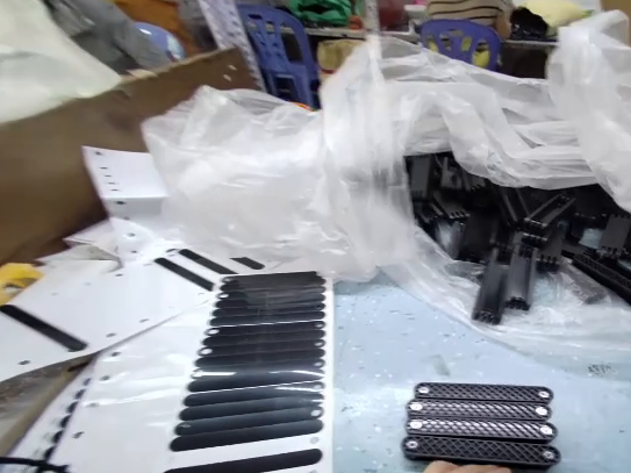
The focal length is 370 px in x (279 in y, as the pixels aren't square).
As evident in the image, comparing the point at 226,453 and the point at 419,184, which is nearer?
the point at 226,453

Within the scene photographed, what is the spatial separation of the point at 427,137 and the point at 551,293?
0.453 metres

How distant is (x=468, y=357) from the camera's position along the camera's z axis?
14.57 inches

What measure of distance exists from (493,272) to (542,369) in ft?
0.543

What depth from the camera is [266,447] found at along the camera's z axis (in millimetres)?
344

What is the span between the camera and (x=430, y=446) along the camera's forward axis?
0.272 m

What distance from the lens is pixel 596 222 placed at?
1.655ft

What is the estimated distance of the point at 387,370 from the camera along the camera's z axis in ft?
1.263

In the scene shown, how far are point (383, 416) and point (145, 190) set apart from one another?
539 millimetres

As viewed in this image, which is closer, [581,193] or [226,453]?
[226,453]

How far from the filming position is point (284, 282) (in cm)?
61.0

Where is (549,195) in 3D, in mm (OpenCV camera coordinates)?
(390, -102, 552)

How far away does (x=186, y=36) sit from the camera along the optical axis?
287.9 cm

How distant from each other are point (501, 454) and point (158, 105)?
947 millimetres

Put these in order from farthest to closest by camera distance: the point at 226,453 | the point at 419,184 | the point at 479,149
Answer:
the point at 419,184 → the point at 479,149 → the point at 226,453

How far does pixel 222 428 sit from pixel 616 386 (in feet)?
1.333

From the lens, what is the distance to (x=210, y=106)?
708mm

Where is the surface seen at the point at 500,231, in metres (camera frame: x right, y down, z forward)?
(0.277, -0.017, 0.512)

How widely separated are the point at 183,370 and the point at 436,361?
0.886 feet

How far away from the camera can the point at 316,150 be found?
0.485 metres

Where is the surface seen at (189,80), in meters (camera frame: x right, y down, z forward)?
(-0.231, -0.426, 0.976)

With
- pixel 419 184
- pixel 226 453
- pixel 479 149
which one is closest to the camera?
pixel 226 453

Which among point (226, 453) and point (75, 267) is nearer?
point (226, 453)
